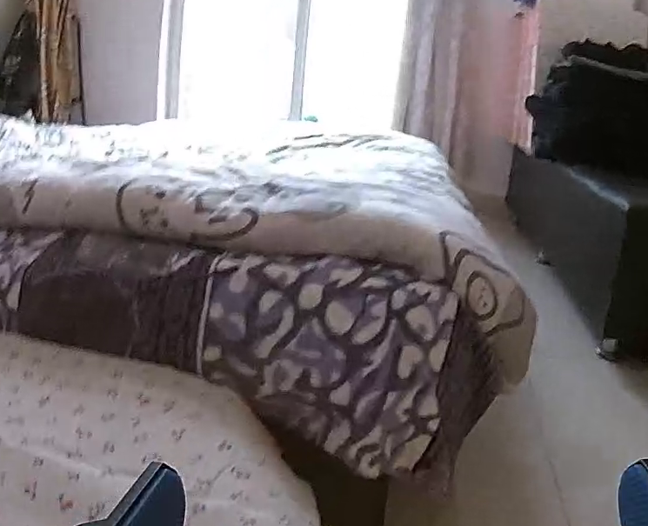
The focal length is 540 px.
How far from the camera would you say point [229, 344] is? Roughly is fine. Answer in a sentence. -> It's 58 centimetres away.
What's the straight distance from point [30, 112] over to point [105, 282]? Roughly is fine. Tell me briefly. -> Close to 219 centimetres.
Is distance camera to point [305, 454] smaller than 35 centimetres? Yes or no? -> No
Where along the depth axis is point [278, 49], counting from the camera? Roughly is fine. Answer in a sentence. -> It's roughly 257 centimetres from the lens.
depth from camera for point [583, 205]
Roughly is fine. Tell me briefly. -> 131 centimetres from the camera.
